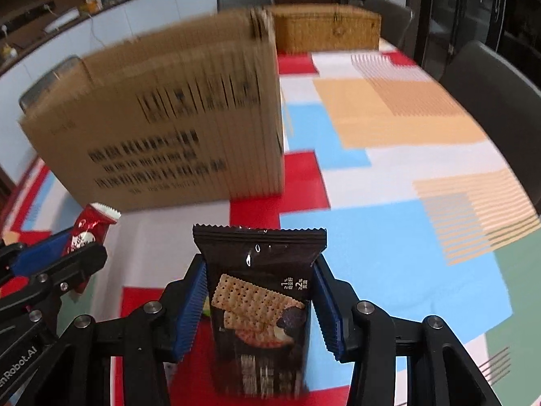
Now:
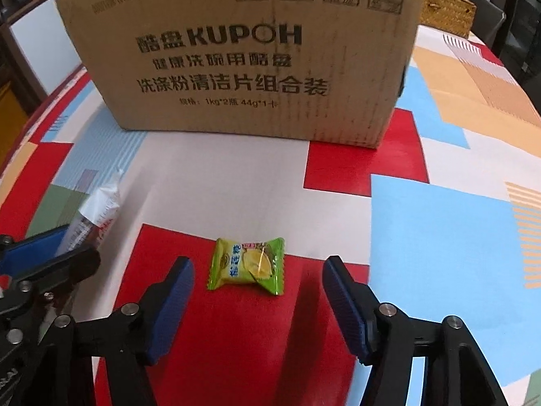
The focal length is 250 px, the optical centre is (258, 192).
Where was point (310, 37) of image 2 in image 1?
[203, 136]
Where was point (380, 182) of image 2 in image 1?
[287, 218]
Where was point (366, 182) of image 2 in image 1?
[276, 221]
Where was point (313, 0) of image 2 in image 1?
[197, 112]
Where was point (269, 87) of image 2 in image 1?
[187, 173]
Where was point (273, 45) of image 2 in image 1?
[180, 146]
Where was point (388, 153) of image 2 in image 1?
[293, 194]
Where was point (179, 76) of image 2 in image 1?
[124, 175]
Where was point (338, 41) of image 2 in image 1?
[223, 134]
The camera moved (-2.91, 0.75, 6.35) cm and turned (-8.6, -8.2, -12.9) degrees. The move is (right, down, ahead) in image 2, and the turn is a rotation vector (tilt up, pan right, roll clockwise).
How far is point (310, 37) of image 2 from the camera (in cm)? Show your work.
In image 1: (203, 136)
Lens distortion: too large to triangulate
Depth by eye ≈ 11.0 cm
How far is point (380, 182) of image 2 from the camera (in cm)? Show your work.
In image 1: (287, 218)
Lens distortion: too large to triangulate
Depth by eye ≈ 16.2 cm
